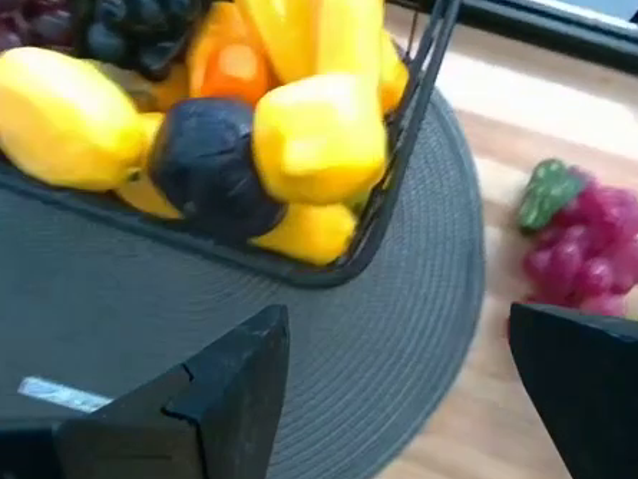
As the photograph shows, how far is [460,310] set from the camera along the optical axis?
0.906 feet

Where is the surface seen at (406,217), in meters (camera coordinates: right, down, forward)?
(0.056, -0.014, 0.295)

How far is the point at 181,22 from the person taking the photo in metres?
0.252

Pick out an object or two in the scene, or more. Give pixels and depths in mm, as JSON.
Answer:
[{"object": "plum", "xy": [210, 154], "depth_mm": 188}]

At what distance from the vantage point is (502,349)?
0.269 meters

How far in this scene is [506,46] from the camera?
32.5 cm

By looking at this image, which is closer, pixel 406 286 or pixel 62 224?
pixel 406 286

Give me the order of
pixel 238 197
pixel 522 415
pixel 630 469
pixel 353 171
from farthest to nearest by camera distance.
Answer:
1. pixel 522 415
2. pixel 238 197
3. pixel 353 171
4. pixel 630 469

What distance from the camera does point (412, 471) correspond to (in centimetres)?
25.5

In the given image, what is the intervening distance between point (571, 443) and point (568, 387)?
0.010 meters

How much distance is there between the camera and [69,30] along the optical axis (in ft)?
0.799

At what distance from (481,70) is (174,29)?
0.664 ft

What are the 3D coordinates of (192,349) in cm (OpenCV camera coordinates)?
(-7.4, 6.5, 28.3)

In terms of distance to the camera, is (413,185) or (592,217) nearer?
(592,217)

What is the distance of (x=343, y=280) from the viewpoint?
0.160m

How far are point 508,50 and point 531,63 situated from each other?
1.9 centimetres

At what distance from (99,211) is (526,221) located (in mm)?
218

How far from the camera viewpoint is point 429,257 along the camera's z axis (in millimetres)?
286
